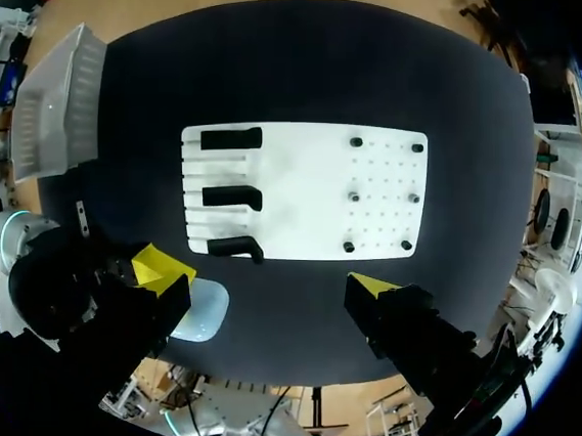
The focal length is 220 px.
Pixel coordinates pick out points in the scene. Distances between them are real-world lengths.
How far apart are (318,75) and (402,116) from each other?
11.1 centimetres

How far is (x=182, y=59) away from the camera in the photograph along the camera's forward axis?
0.641ft

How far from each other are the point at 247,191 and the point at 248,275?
4.66 inches

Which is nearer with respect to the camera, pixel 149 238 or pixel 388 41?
pixel 388 41

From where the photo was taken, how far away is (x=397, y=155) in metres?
0.22

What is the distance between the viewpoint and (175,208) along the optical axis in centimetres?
25.0

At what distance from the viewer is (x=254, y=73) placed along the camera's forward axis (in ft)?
0.67

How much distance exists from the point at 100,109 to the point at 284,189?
322mm

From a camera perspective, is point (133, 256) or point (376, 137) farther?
point (376, 137)

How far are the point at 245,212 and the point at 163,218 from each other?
0.12m

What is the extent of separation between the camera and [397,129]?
0.718 feet

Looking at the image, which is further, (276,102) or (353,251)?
(353,251)

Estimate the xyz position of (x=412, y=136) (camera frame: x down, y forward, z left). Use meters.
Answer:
(-0.093, 0.215, -0.147)

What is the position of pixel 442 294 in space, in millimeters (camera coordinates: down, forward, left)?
(135, 287, -259)

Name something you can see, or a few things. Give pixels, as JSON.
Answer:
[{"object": "case", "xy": [199, 310]}]

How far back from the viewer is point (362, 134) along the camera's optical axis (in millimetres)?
217

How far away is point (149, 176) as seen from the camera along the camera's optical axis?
0.783 feet

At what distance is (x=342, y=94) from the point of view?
0.21m
